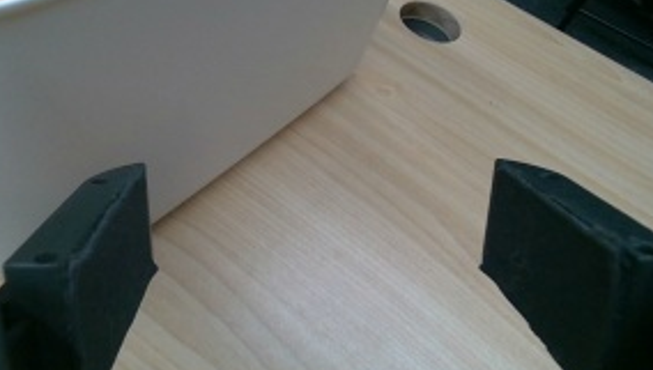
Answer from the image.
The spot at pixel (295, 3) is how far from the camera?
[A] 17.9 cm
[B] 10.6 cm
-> A
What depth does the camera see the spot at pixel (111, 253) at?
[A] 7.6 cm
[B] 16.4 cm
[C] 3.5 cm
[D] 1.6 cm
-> A
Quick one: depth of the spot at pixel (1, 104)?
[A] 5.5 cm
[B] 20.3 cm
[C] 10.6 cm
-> C
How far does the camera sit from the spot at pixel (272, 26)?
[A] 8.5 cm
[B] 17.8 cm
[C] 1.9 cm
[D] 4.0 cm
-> B
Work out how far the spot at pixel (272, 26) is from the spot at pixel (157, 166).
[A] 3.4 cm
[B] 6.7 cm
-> B
